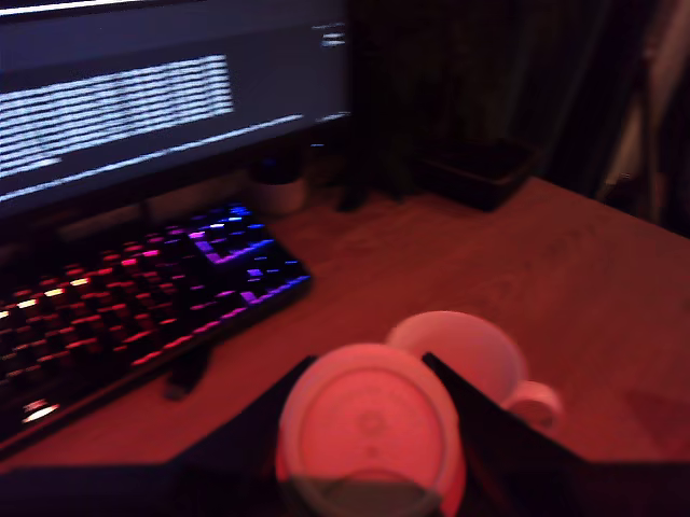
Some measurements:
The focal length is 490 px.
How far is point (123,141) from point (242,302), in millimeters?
About 153 millimeters

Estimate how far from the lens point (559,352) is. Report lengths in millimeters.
About 416 millimeters

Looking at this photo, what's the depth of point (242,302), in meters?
About 0.402 meters

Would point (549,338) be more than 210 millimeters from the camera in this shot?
Yes

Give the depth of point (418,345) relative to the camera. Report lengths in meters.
About 0.322 meters

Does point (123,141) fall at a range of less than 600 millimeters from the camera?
Yes

